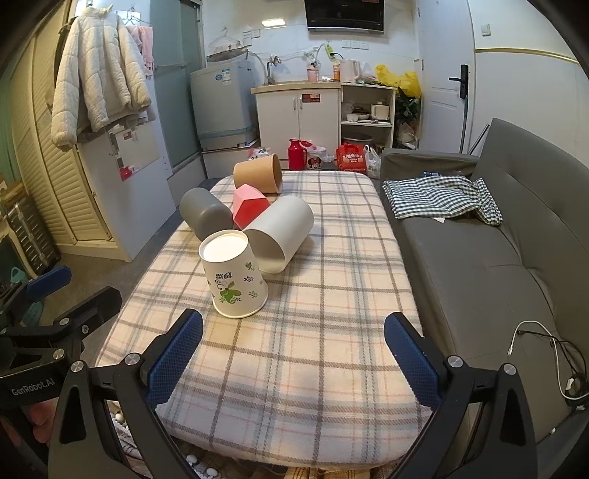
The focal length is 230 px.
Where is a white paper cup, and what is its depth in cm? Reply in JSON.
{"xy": [238, 285], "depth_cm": 22.5}
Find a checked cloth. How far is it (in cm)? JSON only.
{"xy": [303, 383], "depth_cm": 18.6}
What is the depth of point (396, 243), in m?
0.34
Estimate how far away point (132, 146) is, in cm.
102.9
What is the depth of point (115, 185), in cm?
95.0
